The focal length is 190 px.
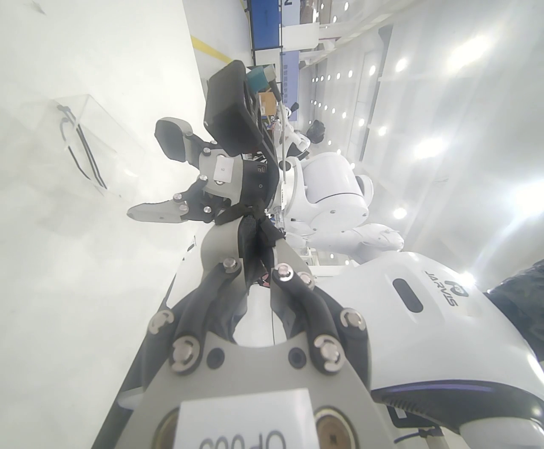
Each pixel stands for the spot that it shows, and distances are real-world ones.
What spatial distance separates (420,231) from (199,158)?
17.081 ft

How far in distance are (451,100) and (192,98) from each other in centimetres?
486.0

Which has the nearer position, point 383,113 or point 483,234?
point 483,234

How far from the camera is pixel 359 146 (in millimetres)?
5586

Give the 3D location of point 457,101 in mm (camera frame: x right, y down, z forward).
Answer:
(3380, -2094, 3275)

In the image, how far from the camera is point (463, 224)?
3356 mm

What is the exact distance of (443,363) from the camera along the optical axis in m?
0.290

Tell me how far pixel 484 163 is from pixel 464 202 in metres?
0.648

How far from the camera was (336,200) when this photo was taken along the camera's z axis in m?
0.227

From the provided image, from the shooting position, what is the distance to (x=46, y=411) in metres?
0.190

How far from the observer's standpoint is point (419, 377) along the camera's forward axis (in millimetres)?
300

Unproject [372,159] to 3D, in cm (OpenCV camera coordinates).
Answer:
(301.8, -173.5, 515.7)

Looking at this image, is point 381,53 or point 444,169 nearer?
point 444,169

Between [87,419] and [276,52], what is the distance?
246.28 inches

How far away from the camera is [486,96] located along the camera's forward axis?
2.905m

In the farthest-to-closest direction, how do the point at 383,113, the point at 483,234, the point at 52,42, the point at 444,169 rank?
the point at 383,113 > the point at 444,169 > the point at 483,234 > the point at 52,42

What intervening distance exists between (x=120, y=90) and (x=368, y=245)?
2.112 feet

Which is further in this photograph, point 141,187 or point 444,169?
point 444,169

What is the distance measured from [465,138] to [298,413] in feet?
16.125

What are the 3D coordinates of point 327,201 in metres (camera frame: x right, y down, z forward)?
(0.081, -0.026, 0.230)

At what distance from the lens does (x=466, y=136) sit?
3.204 meters

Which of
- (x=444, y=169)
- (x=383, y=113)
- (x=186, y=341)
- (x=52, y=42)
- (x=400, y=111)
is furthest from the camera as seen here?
(x=383, y=113)

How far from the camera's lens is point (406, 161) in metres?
4.248
